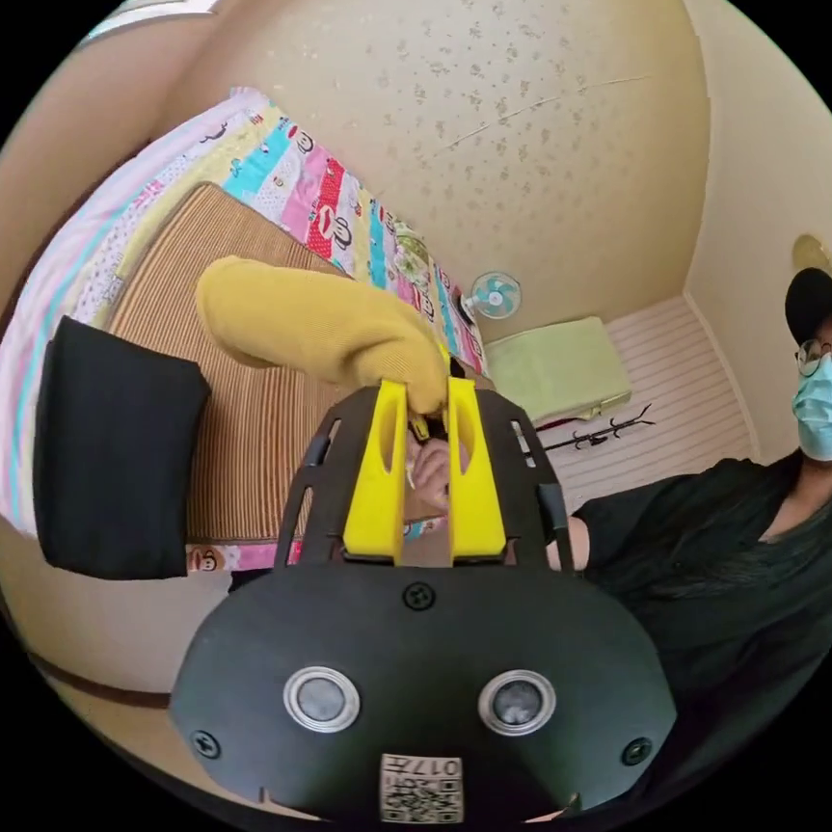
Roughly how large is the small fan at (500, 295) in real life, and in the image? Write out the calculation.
Physical size ≈ 39.3 cm
Endpoints: (469, 295), (520, 295)
Apparent size = 520 - 469 = 51 px
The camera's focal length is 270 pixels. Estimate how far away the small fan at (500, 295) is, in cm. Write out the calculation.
Depth = focal length * physical size / apparent size = 270 * 39.3 / 51 = 208.1 cm
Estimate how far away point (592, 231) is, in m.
1.819
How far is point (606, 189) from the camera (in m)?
1.480
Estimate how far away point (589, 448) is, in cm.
253.3
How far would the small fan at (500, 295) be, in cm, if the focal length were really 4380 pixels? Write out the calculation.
Depth = focal length * physical size / apparent size = 4380 * 39.3 / 51 = 3375.2 cm
